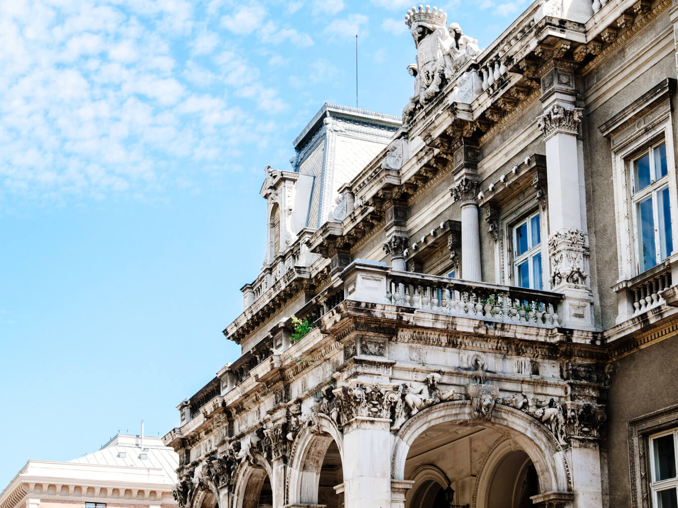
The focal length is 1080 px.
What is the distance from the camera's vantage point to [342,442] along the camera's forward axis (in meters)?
19.1

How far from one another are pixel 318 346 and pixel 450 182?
8.06 m

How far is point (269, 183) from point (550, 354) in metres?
22.6

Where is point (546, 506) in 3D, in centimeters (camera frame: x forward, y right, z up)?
(1959, 377, -459)

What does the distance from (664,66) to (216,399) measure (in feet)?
41.6

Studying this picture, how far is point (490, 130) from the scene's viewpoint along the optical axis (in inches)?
995

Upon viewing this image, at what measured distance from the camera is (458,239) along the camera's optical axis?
86.0ft

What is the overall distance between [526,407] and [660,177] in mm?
4967

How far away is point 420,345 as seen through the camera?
19.4 metres

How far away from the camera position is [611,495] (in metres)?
19.5

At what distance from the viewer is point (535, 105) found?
2340 cm

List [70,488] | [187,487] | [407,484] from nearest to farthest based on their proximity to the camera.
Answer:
[407,484] < [187,487] < [70,488]

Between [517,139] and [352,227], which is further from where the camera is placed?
[352,227]

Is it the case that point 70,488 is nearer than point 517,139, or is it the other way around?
point 517,139

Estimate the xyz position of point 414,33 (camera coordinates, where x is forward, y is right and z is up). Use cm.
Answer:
(2986, 210, 610)

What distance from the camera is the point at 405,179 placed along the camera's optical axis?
28.3 m

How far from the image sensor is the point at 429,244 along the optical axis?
27235 mm

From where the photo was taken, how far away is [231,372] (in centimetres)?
2655

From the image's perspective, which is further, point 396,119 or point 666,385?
point 396,119

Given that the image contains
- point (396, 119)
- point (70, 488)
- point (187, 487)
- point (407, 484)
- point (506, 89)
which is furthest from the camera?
point (70, 488)

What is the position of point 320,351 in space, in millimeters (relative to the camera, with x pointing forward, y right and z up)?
(20326, -345, -1837)

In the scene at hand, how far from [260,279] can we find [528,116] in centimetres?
1817

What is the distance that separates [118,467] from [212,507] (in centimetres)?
3482
